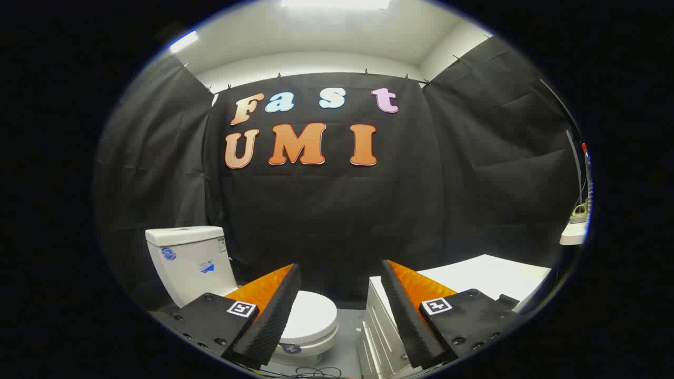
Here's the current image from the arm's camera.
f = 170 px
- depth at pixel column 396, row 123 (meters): 1.201
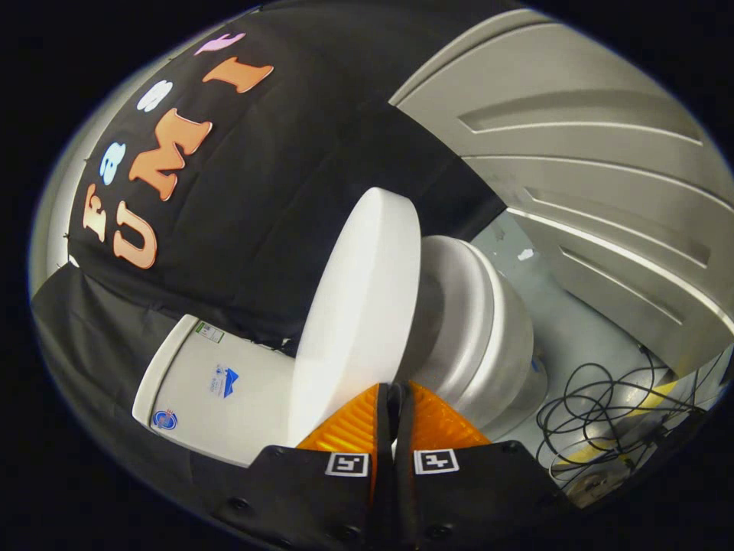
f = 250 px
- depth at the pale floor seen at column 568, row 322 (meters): 0.402
